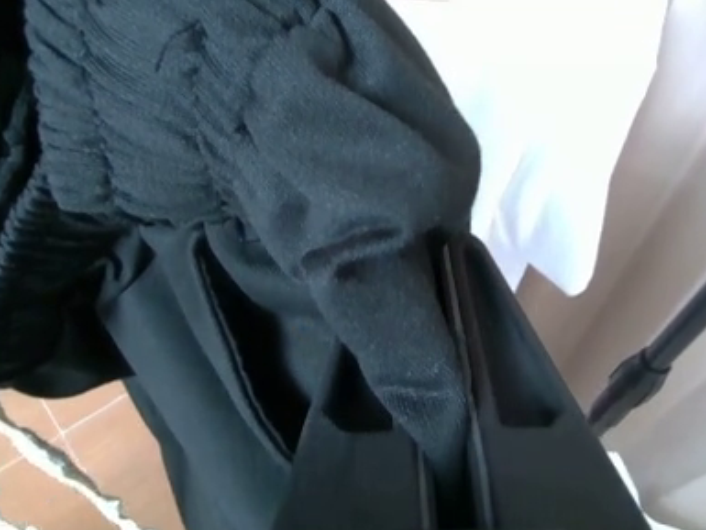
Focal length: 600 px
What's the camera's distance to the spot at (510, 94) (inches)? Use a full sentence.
Relative to the camera, the spot at (510, 94) sits at a depth of 20.7 in.
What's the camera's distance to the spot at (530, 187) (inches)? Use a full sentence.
Relative to the camera, the spot at (530, 187) sits at a depth of 23.8 in.
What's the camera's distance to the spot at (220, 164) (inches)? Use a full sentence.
Relative to the camera, the spot at (220, 164) sits at a depth of 4.1 in.
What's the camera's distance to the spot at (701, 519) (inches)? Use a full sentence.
Relative to the camera, the spot at (701, 519) sits at a depth of 41.0 in.
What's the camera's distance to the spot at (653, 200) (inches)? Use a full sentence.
Relative to the camera, the spot at (653, 200) sits at a depth of 32.0 in.
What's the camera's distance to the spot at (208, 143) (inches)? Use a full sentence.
Relative to the camera, the spot at (208, 143) sits at a depth of 4.1 in.
